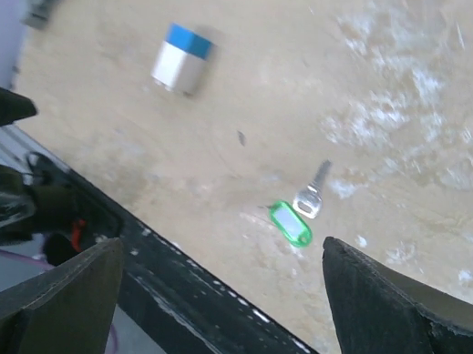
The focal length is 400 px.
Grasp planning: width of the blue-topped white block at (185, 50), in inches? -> Just about 1.9 in.
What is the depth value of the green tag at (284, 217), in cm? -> It's 36.7 cm away.
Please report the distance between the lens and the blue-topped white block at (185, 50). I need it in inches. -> Depth: 15.3 in.
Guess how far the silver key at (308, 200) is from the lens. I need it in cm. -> Estimated at 35.5 cm.
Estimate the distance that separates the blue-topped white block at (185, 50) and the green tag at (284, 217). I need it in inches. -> About 7.5 in apart.
